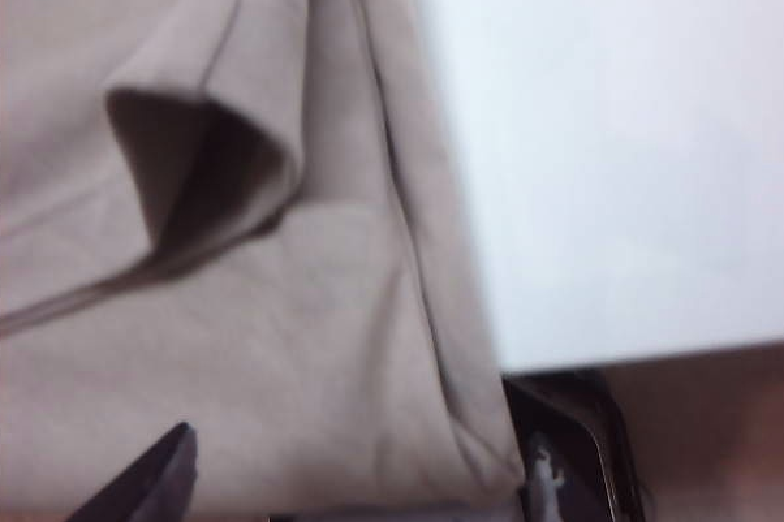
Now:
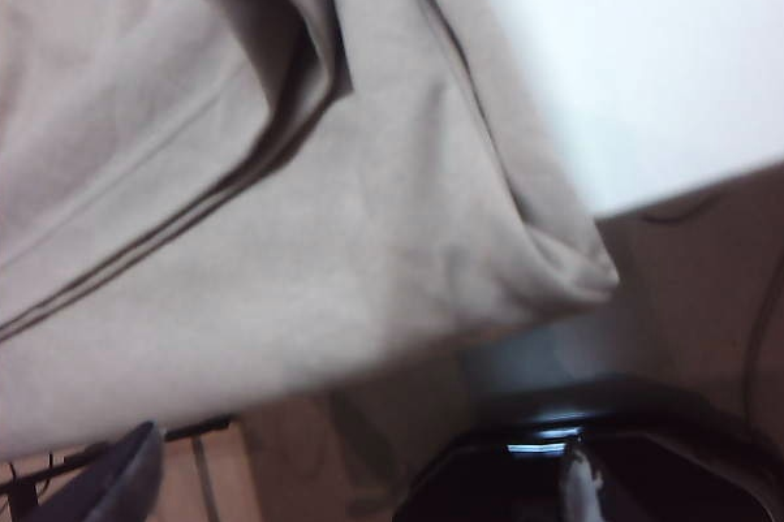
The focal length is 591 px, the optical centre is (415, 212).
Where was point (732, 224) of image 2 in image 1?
hidden
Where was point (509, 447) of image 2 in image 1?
hidden
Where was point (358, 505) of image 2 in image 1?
hidden
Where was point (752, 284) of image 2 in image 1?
hidden
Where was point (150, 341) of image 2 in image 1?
[19, 422]
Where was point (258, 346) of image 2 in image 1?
hidden
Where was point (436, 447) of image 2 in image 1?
hidden
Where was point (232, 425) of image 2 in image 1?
hidden
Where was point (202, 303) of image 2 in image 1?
[82, 394]
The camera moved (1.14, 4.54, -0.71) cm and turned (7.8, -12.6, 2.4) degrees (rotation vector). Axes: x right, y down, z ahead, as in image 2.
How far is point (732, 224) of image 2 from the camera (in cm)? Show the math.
Same point in image 1: hidden, so can't triangulate
Depth by eye ≈ 75.9 cm
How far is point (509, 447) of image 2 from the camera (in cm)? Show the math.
Same point in image 1: hidden, so can't triangulate
Depth by eye ≈ 85.8 cm
